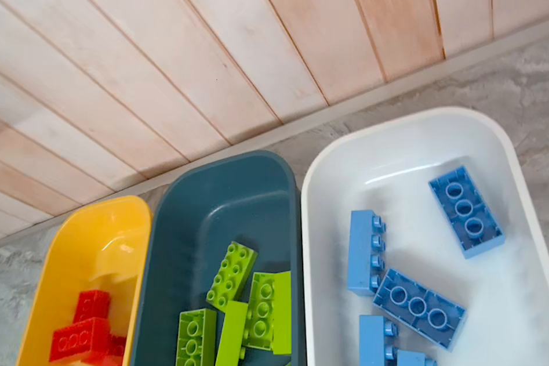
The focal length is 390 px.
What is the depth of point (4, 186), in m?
0.578
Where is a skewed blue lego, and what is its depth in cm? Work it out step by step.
Location: (368, 227)
Edges: (364, 295), (369, 210)
Apparent span = √((369 - 364)² + (295 - 210)²) = 85 px
Actual span ≈ 6.7 cm
Depth = focal length · actual span / apparent span = 390 · 6.7 / 85 = 30.7 cm
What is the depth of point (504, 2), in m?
0.369
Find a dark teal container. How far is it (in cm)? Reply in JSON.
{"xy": [233, 200], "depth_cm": 44.6}
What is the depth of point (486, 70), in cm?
38.1
